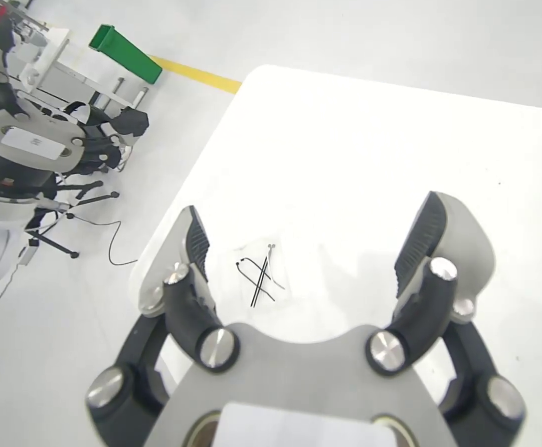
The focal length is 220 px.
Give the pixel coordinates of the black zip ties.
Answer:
(260, 280)

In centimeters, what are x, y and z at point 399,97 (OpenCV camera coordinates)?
(19.7, -19.4, 29.2)

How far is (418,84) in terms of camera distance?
0.88 meters

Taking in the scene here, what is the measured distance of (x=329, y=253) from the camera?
12.57 inches

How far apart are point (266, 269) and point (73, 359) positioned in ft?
7.48

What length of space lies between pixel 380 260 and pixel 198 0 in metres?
3.12

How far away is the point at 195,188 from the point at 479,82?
3.897 feet

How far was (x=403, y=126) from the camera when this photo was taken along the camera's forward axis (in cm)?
28.2

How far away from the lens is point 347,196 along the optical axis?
1.036 ft

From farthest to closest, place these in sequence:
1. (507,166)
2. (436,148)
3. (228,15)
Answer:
(228,15)
(436,148)
(507,166)

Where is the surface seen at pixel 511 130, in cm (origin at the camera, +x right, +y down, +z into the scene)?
(28.6, -10.9, 21.2)

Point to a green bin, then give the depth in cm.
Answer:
[126,51], 197.2 cm

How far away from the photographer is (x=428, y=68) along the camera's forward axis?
0.86 meters

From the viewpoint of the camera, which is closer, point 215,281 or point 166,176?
point 215,281

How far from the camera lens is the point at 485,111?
0.23 meters

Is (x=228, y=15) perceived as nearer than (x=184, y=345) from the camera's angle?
No

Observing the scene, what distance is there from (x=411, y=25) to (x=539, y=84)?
65.7cm

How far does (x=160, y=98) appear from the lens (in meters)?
2.10

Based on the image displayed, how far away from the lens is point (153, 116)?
82.17 inches
